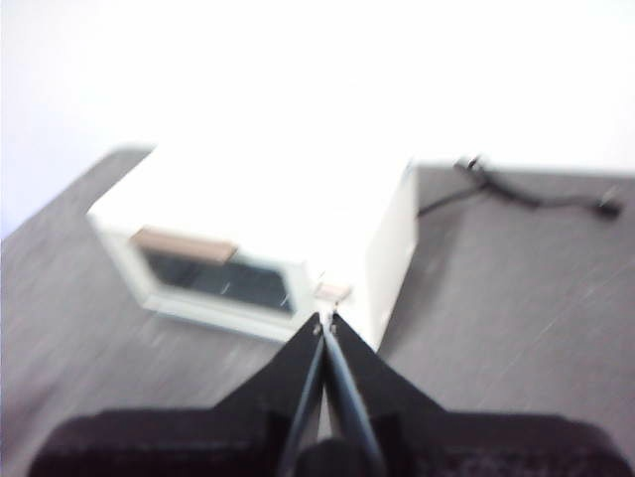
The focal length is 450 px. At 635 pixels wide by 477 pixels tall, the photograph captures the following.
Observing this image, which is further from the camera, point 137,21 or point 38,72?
point 38,72

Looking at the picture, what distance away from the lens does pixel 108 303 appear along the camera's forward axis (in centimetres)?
71.1

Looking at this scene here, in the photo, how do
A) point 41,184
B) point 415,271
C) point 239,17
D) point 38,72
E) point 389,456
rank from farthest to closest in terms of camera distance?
point 41,184 → point 38,72 → point 239,17 → point 415,271 → point 389,456

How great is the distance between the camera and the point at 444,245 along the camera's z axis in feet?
2.281

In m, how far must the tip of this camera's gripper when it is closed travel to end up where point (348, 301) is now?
0.344

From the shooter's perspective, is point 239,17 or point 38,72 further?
point 38,72

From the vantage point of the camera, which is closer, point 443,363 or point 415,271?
point 443,363

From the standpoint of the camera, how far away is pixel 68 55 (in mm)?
938

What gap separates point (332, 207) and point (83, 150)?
0.882 m

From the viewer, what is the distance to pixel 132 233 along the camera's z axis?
1.716ft

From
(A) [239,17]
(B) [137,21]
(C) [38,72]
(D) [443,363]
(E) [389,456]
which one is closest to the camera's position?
(E) [389,456]

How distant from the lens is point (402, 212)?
0.547 m

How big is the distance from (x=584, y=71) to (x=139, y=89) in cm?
82.6

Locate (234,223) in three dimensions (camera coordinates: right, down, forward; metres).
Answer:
(-0.096, -0.015, 0.474)

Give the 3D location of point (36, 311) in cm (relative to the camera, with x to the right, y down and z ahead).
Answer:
(-46.4, 12.0, 72.0)

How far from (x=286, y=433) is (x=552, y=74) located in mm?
763

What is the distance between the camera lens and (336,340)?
0.110 meters

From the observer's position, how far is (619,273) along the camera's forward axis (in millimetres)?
606

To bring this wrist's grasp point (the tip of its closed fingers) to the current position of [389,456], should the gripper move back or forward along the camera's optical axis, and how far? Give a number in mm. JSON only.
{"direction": "back", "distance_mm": 70}

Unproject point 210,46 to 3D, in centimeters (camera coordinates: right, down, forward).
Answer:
(-21.2, -35.3, 83.3)

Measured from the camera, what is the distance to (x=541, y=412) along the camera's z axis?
0.484m

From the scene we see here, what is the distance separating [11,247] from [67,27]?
17.69 inches

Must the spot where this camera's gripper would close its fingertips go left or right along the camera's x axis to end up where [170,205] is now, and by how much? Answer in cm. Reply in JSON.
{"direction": "left", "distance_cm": 18.0}

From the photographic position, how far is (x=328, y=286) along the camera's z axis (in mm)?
454

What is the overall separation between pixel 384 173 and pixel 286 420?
45.1 centimetres

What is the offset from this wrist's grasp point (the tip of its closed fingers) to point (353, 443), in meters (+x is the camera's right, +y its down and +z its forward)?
(0.006, 0.014, -0.047)

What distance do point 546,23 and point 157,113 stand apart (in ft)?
2.475
